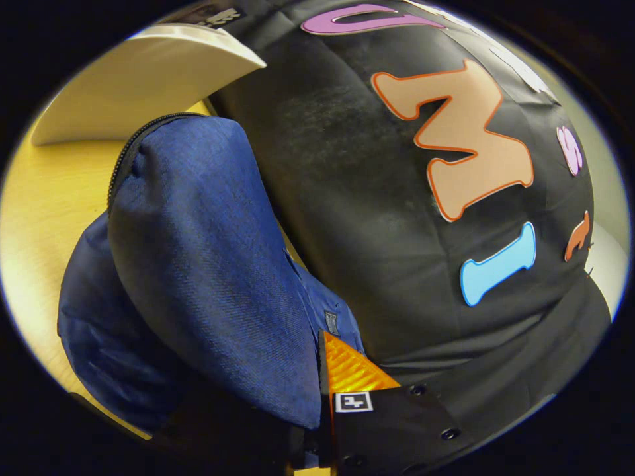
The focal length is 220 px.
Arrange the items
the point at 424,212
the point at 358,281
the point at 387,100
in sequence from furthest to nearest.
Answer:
the point at 358,281
the point at 424,212
the point at 387,100

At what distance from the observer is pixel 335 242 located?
39.0 cm

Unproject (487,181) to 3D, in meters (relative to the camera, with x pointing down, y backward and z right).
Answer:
(-0.129, -0.304, 0.334)

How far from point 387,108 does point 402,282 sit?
0.377m

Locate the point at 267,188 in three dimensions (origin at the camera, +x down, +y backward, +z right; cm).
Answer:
(-10.4, -37.8, -9.2)

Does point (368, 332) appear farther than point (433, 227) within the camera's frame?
Yes

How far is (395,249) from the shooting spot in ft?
1.246

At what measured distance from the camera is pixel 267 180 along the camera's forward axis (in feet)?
1.219

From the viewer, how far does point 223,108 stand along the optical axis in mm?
338

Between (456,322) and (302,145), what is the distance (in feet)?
1.963

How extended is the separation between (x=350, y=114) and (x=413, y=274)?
36.1cm

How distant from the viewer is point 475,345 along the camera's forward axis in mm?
464

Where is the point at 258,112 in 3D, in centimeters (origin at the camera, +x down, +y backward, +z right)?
(-26.7, -32.2, -10.9)

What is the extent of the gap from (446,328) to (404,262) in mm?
291

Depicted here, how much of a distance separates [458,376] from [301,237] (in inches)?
30.89

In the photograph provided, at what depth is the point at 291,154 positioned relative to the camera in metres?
0.344

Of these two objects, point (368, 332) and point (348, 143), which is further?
point (368, 332)

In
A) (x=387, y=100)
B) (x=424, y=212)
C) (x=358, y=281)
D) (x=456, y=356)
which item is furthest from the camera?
(x=456, y=356)

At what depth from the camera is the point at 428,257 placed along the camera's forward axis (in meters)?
0.380

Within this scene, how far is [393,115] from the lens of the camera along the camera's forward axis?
287 millimetres

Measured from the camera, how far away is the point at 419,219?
35.5 centimetres

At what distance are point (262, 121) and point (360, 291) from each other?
0.425 metres
